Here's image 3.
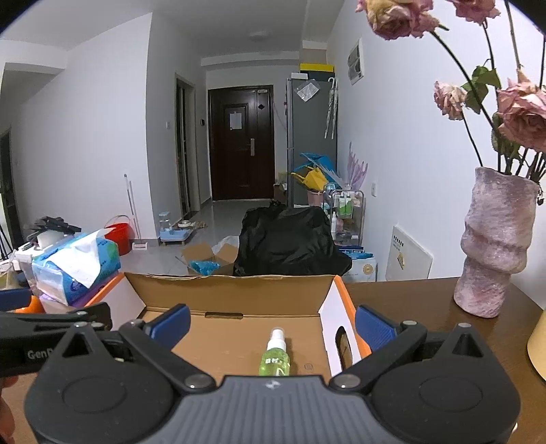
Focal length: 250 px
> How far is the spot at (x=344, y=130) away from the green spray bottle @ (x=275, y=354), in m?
2.49 metres
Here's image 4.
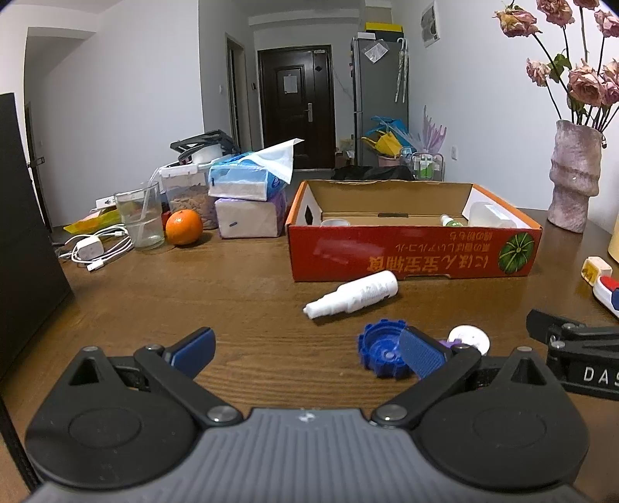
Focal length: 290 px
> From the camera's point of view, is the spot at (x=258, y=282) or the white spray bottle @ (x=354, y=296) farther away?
the spot at (x=258, y=282)
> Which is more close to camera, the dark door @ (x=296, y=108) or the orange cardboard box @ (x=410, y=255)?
the orange cardboard box
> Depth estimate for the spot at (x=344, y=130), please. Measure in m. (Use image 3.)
2.29 metres
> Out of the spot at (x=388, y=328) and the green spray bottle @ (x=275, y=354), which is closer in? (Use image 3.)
the spot at (x=388, y=328)
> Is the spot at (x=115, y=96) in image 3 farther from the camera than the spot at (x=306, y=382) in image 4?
yes
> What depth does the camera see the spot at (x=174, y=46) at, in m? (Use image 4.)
1.99 metres
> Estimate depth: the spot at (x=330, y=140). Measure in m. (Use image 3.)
2.64 metres
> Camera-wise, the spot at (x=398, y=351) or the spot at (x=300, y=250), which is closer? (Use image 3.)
the spot at (x=398, y=351)
